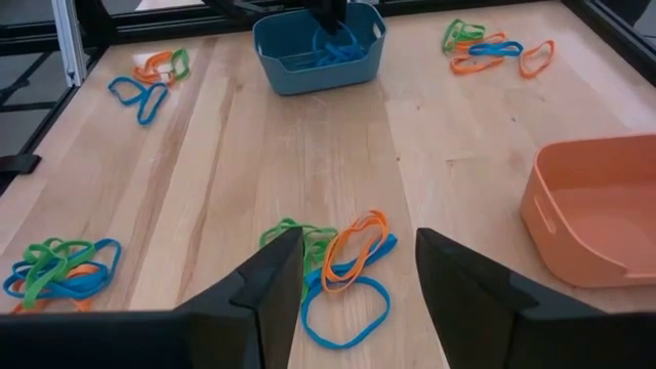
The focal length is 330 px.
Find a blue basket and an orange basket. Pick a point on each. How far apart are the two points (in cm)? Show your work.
Blue basket: pixel (283, 32), depth ≈ 43.1 cm
Orange basket: pixel (588, 201), depth ≈ 28.0 cm
Offset across the image ≈ 35.3 cm
Depth offset = 43.1 - 28.0 = 15.1 cm
Distance = sqrt(offset across the image^2 + depth offset^2) = sqrt(35.3^2 + 15.1^2) = 38.4 cm
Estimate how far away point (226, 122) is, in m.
0.39
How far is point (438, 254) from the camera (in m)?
0.09
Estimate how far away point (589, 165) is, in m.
0.27
